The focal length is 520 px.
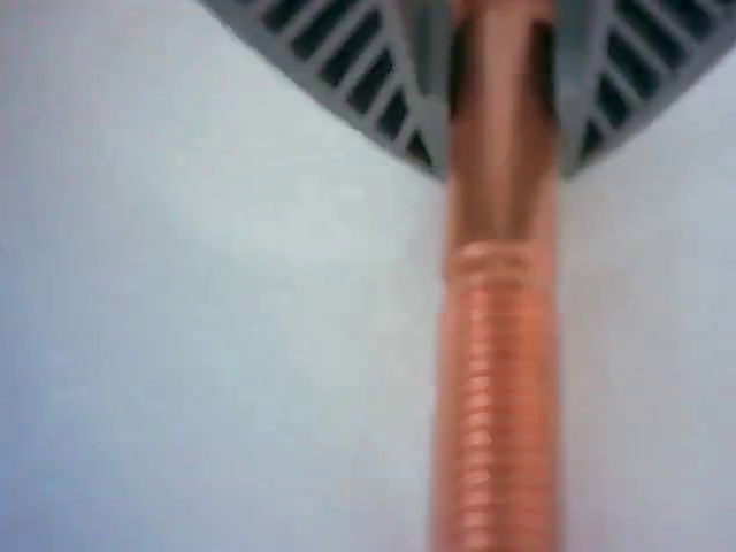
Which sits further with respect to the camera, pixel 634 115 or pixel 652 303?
pixel 652 303

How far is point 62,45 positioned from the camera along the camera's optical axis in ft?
0.28

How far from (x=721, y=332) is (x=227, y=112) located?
0.392 feet

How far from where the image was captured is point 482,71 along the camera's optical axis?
8.6 centimetres

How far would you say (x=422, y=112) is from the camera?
0.08m

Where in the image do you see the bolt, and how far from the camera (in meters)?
[500,345], 0.087 meters

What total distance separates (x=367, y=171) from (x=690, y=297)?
81mm

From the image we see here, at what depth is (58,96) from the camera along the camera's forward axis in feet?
0.30

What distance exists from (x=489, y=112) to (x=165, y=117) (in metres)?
0.06

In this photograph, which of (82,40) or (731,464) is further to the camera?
(731,464)

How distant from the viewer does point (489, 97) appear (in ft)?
0.28

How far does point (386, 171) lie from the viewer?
4.09 inches

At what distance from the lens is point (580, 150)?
0.09 metres

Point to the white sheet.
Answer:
[173, 345]

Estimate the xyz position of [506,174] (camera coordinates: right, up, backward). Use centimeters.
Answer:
(2.5, 1.6, -8.6)

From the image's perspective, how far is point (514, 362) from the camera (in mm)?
87

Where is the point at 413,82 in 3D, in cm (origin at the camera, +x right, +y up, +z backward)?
(0.8, 2.6, -7.4)
